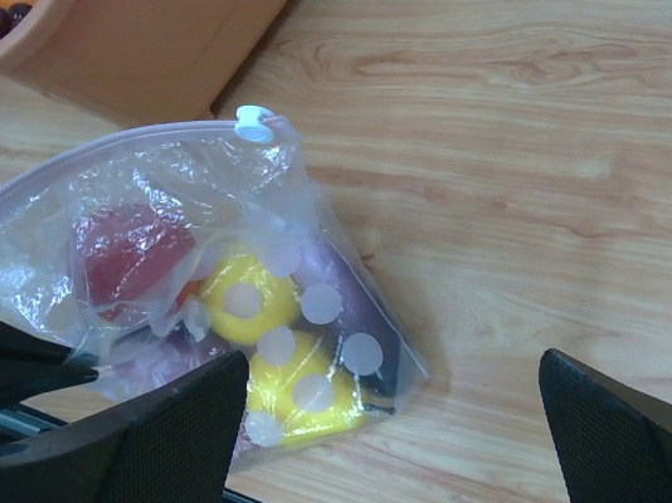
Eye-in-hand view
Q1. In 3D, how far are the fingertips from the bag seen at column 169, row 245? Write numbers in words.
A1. twenty centimetres

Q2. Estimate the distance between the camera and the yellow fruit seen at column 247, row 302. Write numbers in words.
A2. thirty-one centimetres

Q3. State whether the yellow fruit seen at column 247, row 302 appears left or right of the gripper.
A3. left

